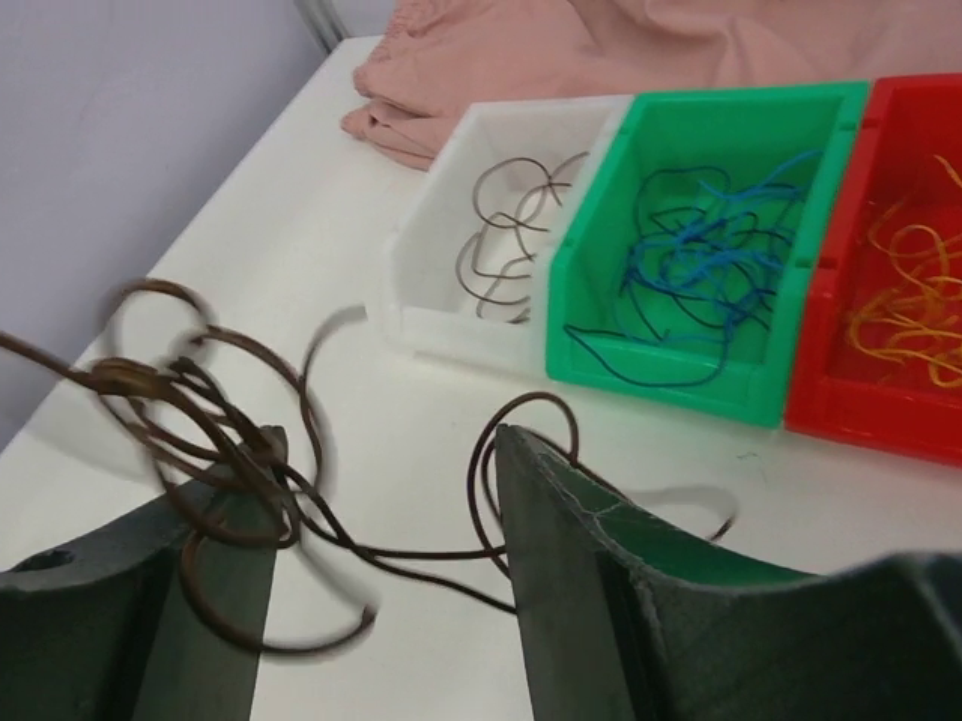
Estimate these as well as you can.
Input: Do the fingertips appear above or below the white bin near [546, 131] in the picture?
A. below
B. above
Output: A
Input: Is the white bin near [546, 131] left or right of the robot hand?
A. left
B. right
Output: B
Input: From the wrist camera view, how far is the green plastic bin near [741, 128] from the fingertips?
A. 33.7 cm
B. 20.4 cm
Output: A
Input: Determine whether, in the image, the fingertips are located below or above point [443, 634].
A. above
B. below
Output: A
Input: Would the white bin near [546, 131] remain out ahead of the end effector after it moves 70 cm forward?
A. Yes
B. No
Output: B
